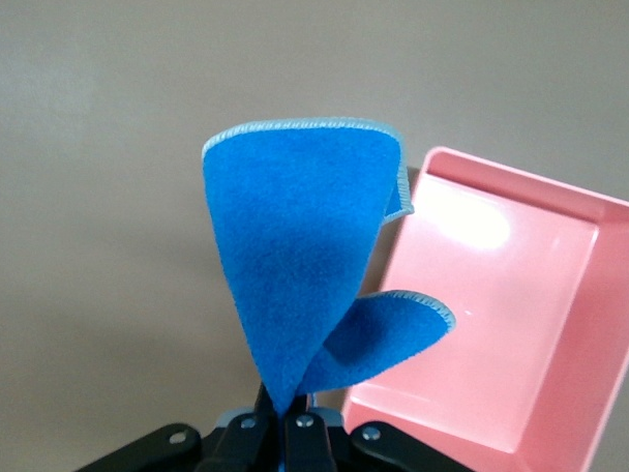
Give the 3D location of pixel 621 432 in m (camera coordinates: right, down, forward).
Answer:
(0.370, 0.237, 0.477)

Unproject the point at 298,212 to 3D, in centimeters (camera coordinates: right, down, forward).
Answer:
(-0.5, -0.8, 13.4)

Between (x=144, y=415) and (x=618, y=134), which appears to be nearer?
(x=618, y=134)

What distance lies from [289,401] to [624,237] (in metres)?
0.453

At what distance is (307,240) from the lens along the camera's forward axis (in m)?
0.133

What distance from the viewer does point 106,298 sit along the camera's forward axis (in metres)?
0.521

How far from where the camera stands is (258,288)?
0.128 meters

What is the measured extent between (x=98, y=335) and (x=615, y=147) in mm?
680

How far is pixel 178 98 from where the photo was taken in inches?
19.63

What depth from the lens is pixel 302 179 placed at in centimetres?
13.7

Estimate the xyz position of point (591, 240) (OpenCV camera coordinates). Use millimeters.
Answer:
(328, 5, 470)

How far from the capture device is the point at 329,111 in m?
0.486

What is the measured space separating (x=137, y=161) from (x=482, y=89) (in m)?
0.432

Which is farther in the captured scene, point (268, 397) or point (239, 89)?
point (239, 89)

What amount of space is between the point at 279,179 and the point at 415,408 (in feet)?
1.486

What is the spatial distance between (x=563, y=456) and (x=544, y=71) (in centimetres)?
42.7

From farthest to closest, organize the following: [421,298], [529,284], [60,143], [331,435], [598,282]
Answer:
[60,143] → [529,284] → [598,282] → [421,298] → [331,435]

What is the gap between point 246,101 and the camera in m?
0.492

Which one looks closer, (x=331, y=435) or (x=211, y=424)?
(x=331, y=435)

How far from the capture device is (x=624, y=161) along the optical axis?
0.463 meters

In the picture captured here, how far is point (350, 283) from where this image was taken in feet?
0.444

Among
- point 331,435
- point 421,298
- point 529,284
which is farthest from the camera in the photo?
point 529,284

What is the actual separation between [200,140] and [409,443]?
46.3 centimetres
